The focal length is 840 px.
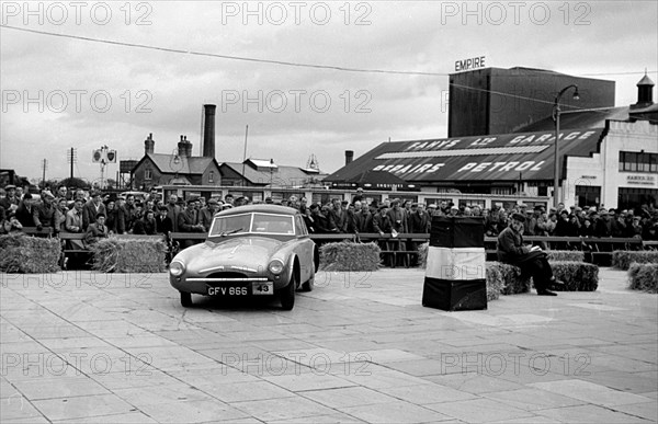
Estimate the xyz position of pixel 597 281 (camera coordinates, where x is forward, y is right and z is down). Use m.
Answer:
(18.00, 5.77, 1.49)

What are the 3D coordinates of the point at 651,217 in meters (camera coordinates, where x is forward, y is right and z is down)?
(29.98, 11.59, 0.20)

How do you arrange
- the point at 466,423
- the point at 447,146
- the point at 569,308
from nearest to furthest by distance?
the point at 466,423 → the point at 569,308 → the point at 447,146

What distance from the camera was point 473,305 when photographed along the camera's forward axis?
45.7ft

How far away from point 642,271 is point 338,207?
8298 millimetres

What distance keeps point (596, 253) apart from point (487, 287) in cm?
1263

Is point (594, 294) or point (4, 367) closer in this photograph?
point (4, 367)

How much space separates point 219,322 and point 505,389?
196 inches

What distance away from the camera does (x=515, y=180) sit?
6247 centimetres

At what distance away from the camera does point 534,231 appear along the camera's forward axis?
2631 centimetres

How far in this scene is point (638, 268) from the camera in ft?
60.7

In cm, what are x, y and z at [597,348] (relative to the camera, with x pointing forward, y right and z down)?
(1077, 346, 177)

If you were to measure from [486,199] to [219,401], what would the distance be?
33.3 m

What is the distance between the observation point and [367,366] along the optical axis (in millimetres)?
9117

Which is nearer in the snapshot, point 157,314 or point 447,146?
point 157,314

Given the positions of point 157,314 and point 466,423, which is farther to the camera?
point 157,314

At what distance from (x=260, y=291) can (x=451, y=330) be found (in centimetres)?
298

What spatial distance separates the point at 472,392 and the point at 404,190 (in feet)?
136

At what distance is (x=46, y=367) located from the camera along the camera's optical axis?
8539 millimetres

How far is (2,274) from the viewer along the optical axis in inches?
678

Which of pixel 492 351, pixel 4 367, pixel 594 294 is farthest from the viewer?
pixel 594 294

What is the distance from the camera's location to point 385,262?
77.0ft

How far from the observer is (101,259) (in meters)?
18.7
